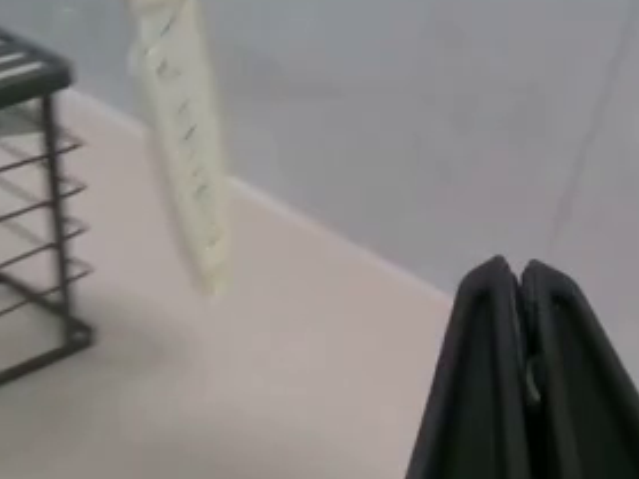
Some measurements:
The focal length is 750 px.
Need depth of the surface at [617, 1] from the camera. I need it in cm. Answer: The depth is 61.0 centimetres.
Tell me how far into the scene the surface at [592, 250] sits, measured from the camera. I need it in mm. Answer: Somewhere near 680 millimetres.
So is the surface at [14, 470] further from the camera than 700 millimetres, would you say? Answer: nope
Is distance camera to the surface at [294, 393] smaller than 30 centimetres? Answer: nope
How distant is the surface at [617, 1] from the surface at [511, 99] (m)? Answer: ~0.131 metres
